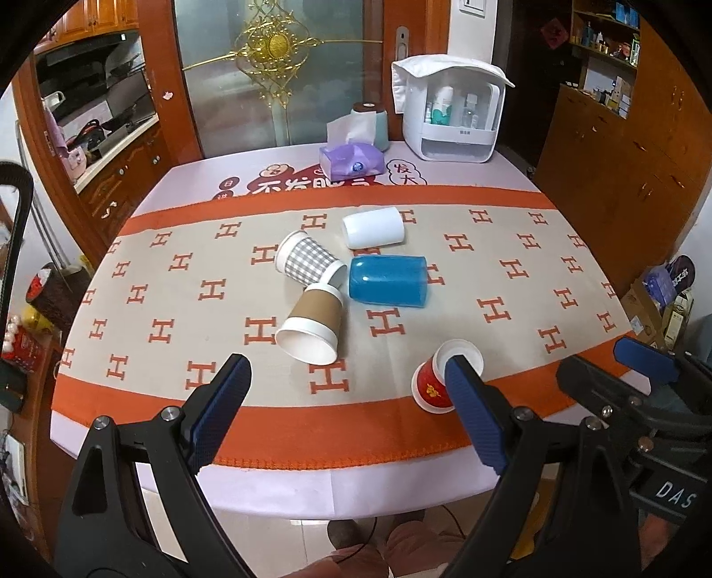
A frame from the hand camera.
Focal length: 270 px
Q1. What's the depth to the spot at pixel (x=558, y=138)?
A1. 157.4 centimetres

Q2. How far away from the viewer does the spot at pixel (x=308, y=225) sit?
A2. 50.8 centimetres

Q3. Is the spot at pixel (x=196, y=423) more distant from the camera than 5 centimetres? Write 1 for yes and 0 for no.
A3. 1

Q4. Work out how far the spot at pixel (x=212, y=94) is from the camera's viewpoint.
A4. 62.7 centimetres

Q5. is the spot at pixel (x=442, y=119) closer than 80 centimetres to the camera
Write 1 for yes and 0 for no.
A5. 1

